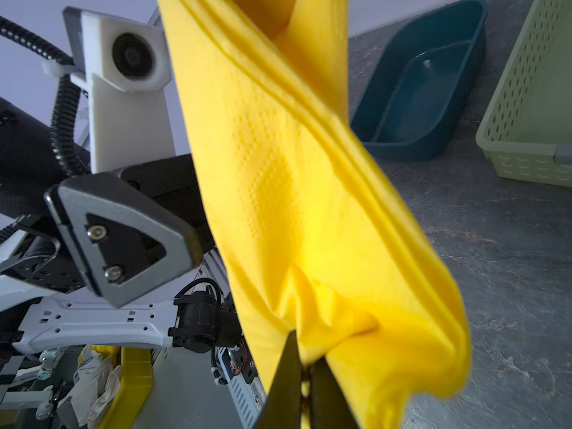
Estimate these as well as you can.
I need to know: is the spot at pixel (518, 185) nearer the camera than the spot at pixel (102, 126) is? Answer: No.
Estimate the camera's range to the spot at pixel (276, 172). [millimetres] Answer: The depth is 64 mm.
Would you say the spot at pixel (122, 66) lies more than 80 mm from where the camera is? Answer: Yes.
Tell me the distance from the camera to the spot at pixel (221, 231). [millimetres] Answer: Close to 94 mm.
